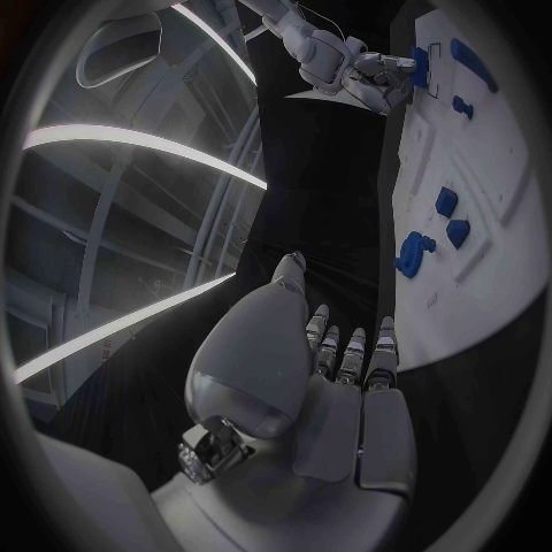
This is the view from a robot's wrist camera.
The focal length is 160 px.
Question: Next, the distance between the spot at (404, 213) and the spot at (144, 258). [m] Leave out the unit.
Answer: 2.44

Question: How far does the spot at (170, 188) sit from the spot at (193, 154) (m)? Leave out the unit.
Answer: 0.79

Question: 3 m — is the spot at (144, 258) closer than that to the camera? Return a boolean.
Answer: true

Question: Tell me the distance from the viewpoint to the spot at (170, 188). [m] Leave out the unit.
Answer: 1.73

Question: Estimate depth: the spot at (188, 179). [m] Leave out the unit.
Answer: 1.91

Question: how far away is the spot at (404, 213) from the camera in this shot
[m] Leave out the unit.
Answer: 0.19

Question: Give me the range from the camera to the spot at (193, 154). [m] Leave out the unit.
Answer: 1.25

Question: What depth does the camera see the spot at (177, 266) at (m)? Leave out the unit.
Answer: 2.03

